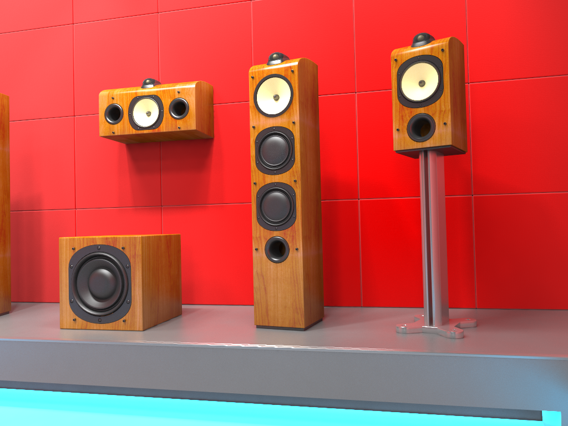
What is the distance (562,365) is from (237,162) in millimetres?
1608

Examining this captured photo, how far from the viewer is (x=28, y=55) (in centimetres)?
271

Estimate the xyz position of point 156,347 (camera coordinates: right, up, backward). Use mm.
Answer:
(-426, -450, -1647)

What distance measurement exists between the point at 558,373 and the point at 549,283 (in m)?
0.83

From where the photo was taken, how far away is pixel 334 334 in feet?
5.64

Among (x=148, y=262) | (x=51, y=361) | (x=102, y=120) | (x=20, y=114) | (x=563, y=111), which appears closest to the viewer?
(x=51, y=361)

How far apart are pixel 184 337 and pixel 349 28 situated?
62.0 inches

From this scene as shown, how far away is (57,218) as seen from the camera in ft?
8.69

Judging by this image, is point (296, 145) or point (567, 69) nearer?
point (296, 145)

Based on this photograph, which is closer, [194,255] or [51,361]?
[51,361]

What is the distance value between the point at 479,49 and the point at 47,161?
2252 millimetres

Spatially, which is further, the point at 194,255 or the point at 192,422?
the point at 194,255

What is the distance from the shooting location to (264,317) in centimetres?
185

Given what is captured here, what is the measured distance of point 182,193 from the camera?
8.17ft

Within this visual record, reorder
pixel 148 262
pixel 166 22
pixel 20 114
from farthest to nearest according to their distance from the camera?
pixel 20 114 → pixel 166 22 → pixel 148 262

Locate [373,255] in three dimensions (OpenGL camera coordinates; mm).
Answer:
(413, -198, -2268)

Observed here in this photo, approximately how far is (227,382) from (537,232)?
1.45 m

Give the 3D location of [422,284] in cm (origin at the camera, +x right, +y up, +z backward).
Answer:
(62, -32, -222)

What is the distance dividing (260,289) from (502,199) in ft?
3.74

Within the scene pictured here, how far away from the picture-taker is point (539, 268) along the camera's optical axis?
2110 mm

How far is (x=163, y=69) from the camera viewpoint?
2528mm

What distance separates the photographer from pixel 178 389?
1.63 m

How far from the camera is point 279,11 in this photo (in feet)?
7.85
